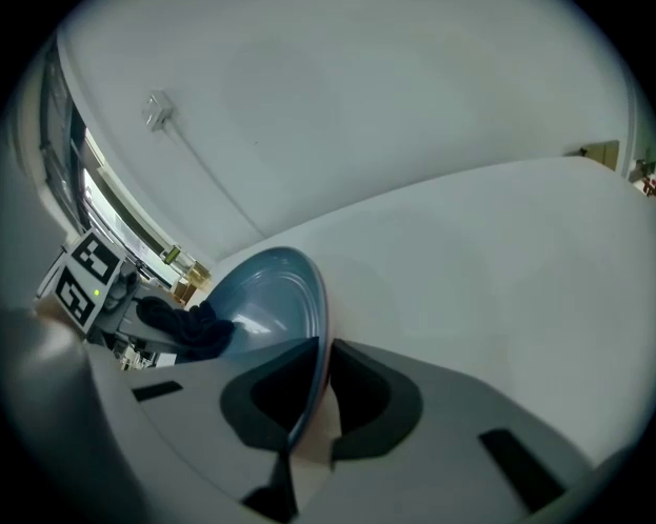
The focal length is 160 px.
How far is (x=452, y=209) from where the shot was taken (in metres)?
0.19

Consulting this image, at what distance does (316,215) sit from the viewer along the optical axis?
0.43 m

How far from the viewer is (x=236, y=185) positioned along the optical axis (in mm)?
379

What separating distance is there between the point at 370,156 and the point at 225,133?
13.63 inches

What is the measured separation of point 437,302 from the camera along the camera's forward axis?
0.447 ft

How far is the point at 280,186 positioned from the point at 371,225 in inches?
10.51

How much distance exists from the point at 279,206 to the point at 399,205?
314 mm

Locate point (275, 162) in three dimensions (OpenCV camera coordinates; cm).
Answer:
(-12.7, -23.8, 33.6)

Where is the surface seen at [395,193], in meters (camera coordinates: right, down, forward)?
(0.128, -0.132, 0.275)

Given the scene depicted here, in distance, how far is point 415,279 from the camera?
0.16 m

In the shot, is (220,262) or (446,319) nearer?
(446,319)

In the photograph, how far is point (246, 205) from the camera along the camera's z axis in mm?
422

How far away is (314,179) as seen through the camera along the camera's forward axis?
361 mm

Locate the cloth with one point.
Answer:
(190, 322)

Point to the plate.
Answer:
[269, 298]

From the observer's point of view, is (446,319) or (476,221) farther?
(476,221)

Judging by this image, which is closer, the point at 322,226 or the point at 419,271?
the point at 419,271

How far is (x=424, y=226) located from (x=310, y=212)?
0.30m

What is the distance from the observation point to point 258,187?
0.38 meters
